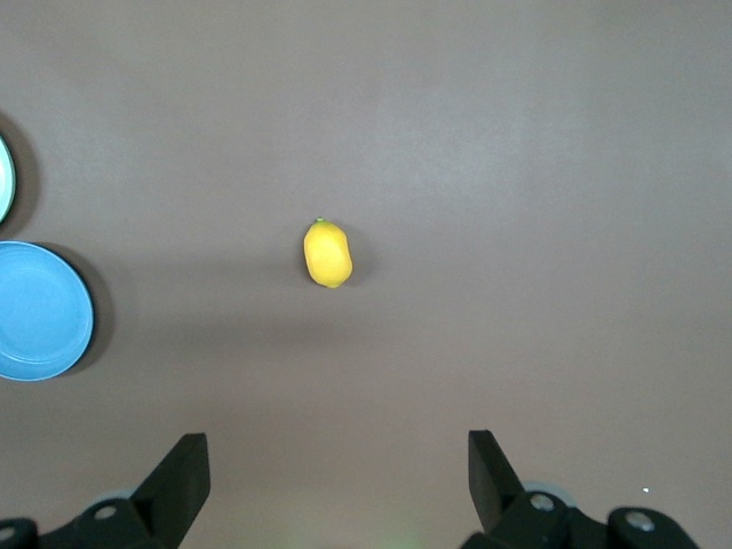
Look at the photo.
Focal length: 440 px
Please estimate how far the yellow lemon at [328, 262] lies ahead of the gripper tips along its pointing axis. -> Roughly 0.395 metres ahead of the tips.
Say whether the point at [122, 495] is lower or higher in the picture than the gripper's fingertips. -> In the picture, the point at [122, 495] appears lower than the gripper's fingertips.
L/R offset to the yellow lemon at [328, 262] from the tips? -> Should be 0.035 metres left.
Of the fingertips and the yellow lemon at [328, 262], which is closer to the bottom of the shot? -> The fingertips are closer to the bottom edge than the yellow lemon at [328, 262].
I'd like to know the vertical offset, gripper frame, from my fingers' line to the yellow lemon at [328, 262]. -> That's 0.032 metres up, gripper frame.
